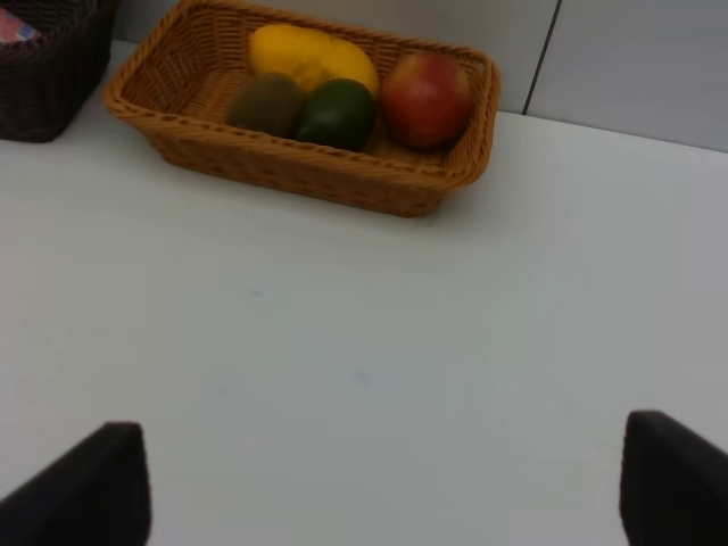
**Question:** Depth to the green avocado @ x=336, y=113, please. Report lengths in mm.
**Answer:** Around 544 mm.

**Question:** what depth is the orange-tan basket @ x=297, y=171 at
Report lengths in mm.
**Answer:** Around 532 mm.

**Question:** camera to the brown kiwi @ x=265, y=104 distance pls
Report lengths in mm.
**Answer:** Around 547 mm.

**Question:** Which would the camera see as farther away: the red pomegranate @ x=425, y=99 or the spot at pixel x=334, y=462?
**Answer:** The red pomegranate @ x=425, y=99.

